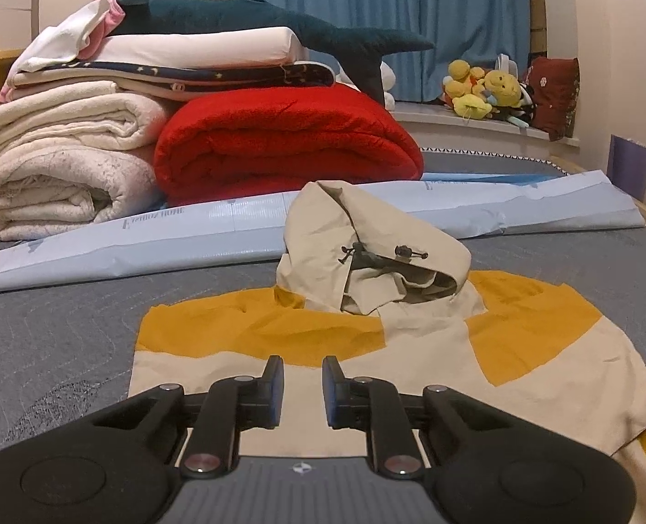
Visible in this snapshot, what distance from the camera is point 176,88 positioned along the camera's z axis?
0.66m

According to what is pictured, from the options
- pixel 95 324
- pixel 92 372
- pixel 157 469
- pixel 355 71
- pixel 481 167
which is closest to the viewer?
pixel 157 469

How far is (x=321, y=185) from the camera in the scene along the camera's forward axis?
2.008 feet

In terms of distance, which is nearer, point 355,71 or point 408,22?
point 355,71

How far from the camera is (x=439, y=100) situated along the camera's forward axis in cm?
171.0

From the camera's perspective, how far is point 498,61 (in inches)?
56.54

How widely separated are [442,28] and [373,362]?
6.710ft

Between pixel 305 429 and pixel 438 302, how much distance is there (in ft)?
0.73

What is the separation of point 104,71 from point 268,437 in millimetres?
831

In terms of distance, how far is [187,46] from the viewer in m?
0.62

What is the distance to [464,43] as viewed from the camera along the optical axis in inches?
62.95

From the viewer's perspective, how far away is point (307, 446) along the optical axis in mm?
249

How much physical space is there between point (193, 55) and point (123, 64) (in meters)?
0.18

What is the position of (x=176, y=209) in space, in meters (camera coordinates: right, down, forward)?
(-0.284, -0.106, 0.613)

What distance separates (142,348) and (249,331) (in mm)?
127

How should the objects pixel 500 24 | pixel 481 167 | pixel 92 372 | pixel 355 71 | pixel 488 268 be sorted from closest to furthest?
pixel 92 372 < pixel 488 268 < pixel 355 71 < pixel 481 167 < pixel 500 24

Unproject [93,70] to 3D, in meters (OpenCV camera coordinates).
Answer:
(-0.534, -0.469, 0.571)

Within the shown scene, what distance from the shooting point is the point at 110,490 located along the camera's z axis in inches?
1.61

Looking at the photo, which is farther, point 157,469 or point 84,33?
point 84,33

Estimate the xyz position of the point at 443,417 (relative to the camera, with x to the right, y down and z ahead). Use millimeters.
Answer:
(31, 39, 76)

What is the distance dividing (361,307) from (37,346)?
46.2cm

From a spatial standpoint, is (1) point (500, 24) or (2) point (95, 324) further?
(1) point (500, 24)

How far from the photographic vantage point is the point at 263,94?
0.64 meters
